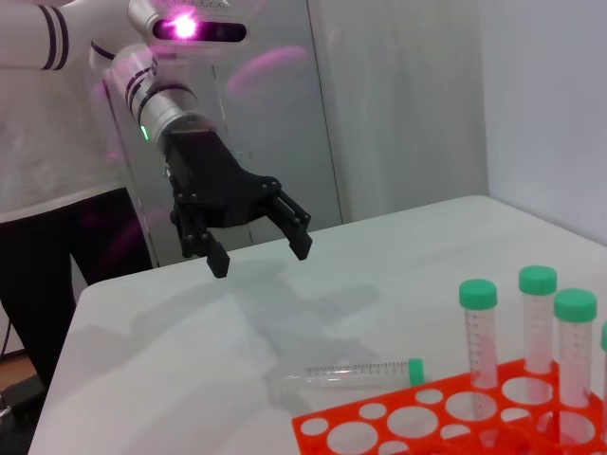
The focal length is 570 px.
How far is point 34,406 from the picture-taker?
156.0 centimetres

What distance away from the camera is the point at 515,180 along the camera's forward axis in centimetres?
81.2

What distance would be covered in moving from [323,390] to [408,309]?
15.0cm

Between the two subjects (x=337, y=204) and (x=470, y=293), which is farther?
(x=337, y=204)

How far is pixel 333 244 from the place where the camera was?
2.553ft

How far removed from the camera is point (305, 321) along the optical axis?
1.914 ft

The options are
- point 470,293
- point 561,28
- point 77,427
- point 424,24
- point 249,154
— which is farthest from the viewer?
point 249,154

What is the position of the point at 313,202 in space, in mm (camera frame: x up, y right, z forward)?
(89, 12, 1906)

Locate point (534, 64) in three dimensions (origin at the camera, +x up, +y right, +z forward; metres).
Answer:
(0.199, 0.272, 0.704)

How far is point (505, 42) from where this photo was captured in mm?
750

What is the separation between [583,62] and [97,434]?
23.46 inches

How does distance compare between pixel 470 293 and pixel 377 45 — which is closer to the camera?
pixel 470 293

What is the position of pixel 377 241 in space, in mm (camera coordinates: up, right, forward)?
(-16, 90, 766)

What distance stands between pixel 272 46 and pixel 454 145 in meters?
0.910

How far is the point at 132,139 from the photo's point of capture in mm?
1836

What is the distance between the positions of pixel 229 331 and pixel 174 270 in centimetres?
20.3

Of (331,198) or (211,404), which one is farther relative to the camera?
(331,198)

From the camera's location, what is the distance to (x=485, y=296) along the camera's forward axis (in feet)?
1.087

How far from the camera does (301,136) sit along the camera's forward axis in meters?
1.819

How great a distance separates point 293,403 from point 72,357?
25.2 cm

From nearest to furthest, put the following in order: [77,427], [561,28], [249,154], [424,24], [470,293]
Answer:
[470,293]
[77,427]
[561,28]
[424,24]
[249,154]

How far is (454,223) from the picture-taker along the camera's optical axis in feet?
2.604

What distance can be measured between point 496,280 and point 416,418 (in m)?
0.311
